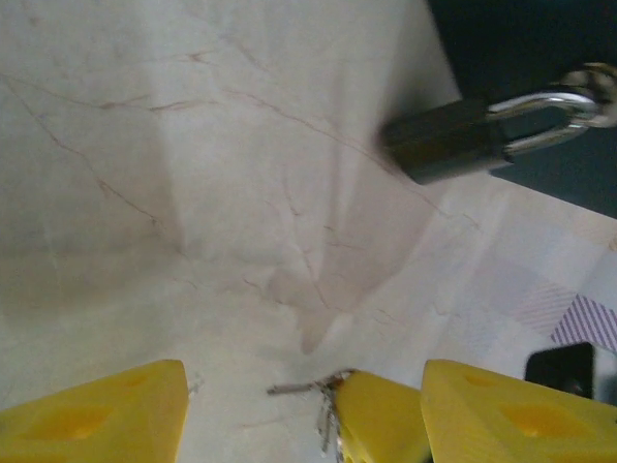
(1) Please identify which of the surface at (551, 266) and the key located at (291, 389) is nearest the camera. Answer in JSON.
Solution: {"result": "key located at (291, 389)"}
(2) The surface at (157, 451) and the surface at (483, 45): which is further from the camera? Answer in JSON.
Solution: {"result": "surface at (483, 45)"}
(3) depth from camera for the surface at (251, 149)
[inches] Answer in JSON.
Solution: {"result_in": 3.6}
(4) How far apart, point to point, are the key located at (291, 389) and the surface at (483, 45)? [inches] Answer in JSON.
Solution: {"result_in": 5.0}
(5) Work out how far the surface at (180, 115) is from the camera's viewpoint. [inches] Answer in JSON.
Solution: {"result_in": 3.0}
